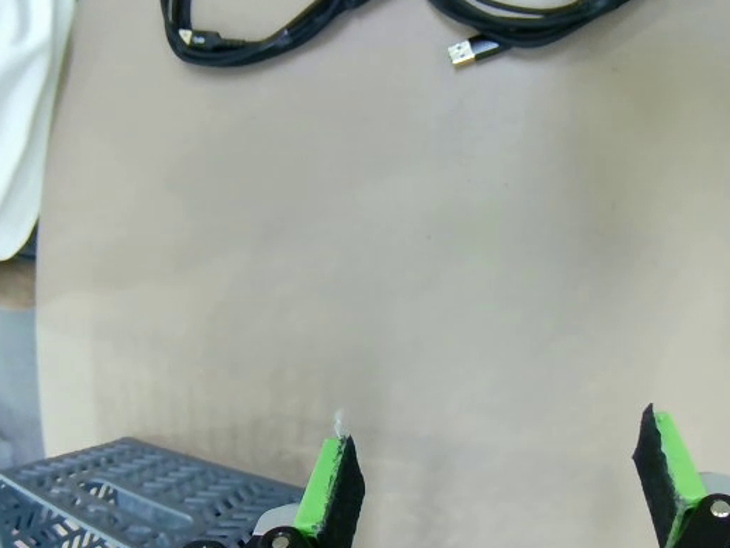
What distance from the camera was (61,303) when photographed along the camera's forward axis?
37.8cm

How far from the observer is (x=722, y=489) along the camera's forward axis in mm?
88

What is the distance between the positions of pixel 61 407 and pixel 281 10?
0.37 meters

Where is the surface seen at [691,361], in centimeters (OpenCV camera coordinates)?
(16.9, 4.4, 22.6)

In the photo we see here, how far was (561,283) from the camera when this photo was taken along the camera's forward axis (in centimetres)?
25.0

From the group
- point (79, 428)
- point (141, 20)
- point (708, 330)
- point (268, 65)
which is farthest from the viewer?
point (79, 428)

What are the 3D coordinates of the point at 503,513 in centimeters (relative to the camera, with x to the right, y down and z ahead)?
(7.8, 13.5, 25.9)

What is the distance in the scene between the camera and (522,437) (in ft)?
0.84

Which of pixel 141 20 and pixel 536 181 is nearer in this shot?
pixel 536 181

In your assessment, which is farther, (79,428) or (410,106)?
(79,428)

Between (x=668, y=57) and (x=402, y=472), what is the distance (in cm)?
28.0

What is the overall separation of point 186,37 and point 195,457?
11.44 inches

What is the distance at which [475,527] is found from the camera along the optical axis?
26.5 cm

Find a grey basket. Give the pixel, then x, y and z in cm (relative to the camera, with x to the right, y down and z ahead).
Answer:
(76, 509), at (-15.4, 12.1, 22.0)

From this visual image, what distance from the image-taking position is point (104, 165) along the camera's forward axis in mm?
358

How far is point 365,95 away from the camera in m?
0.28

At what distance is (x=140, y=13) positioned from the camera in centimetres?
34.9

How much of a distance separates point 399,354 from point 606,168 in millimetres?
150
